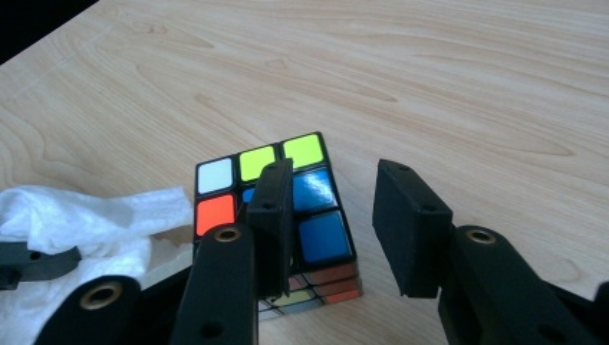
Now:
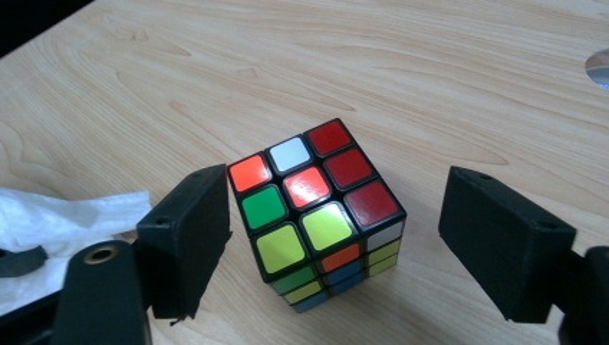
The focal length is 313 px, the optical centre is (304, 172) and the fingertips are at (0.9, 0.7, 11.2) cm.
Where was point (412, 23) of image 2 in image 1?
[448, 9]
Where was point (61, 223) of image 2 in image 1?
[98, 223]
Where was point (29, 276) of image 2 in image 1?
[61, 279]
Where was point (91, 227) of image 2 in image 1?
[130, 227]
